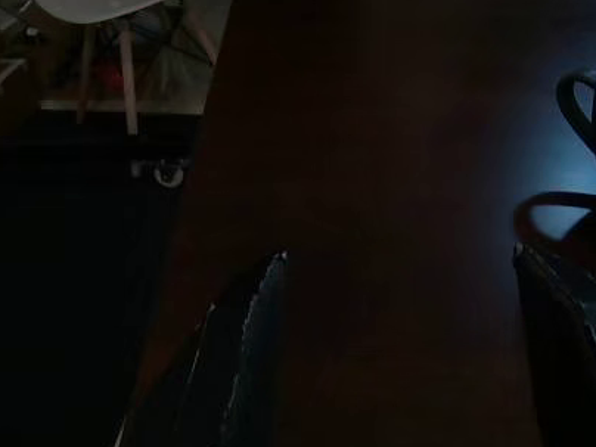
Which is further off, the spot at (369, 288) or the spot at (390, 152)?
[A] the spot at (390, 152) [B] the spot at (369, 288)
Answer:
[A]
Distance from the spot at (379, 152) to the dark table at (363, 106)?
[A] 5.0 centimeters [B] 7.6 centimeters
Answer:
[A]
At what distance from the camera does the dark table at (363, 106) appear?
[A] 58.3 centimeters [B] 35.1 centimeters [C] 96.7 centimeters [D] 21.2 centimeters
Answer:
[B]
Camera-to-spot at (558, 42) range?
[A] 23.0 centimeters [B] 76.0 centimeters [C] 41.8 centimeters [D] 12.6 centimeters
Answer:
[C]
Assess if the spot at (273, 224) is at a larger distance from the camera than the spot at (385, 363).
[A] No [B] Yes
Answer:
[B]
